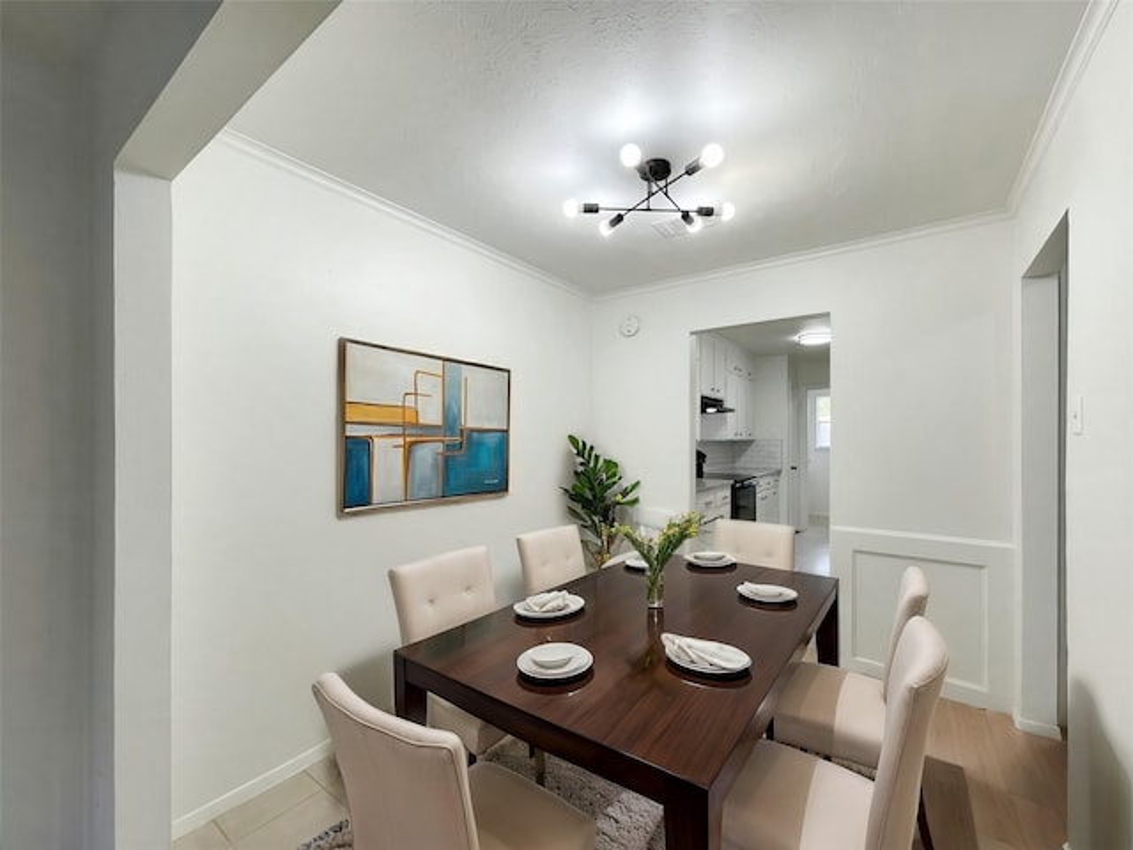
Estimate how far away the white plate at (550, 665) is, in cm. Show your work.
Edges: (516, 662), (593, 662)
True size: about 21.2 cm
Size in the image = 593 - 516 = 77 px
Focal length: about 500 px
Distance from the camera = focal length * true size / size in the image = 500 * 21.2 / 77 = 137.7 cm
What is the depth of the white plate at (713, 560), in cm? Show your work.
Edges: (685, 559), (736, 559)
True size: about 25.2 cm
Size in the image = 736 - 685 = 51 px
Distance from the camera = focal length * true size / size in the image = 500 * 25.2 / 51 = 247.1 cm
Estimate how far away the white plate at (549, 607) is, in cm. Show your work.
Edges: (513, 609), (585, 602)
True size: about 26.1 cm
Size in the image = sqrt((585 - 513)^2 + (609 - 602)^2) = 72 px
Distance from the camera = focal length * true size / size in the image = 500 * 26.1 / 72 = 181.2 cm
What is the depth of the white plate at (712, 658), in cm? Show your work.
Edges: (664, 650), (751, 664)
True size: about 23.8 cm
Size in the image = sqrt((751 - 664)^2 + (664 - 650)^2) = 88 px
Distance from the camera = focal length * true size / size in the image = 500 * 23.8 / 88 = 135.2 cm
